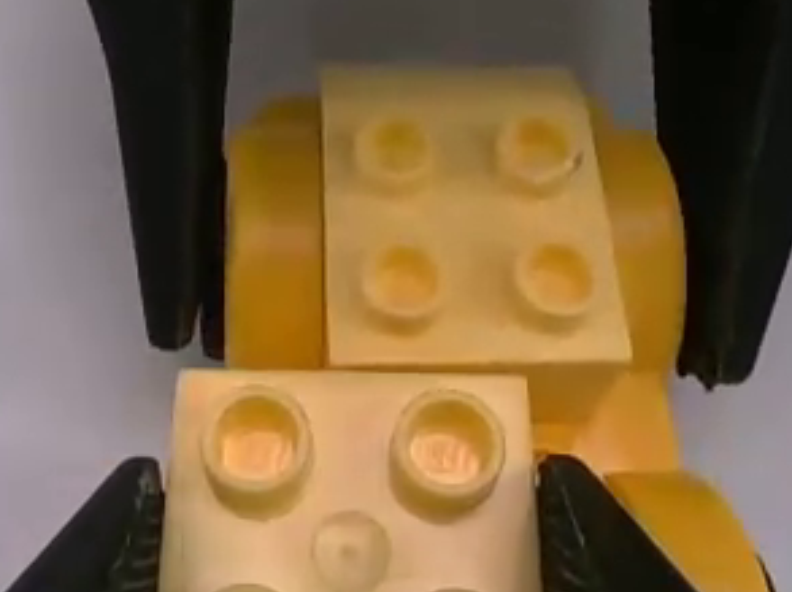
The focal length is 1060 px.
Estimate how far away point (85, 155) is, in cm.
16.7
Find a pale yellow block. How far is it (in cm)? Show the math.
Position in the image: (468, 258)
Endpoints: (325, 245), (612, 245)
Size in the image = 612 - 325 = 287 px
Real size ≈ 3.1 cm
Distance = focal length · real size / size in the image = 1060 · 3.1 / 287 = 11.4 cm
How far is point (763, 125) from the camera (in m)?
0.112
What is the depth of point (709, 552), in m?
0.101
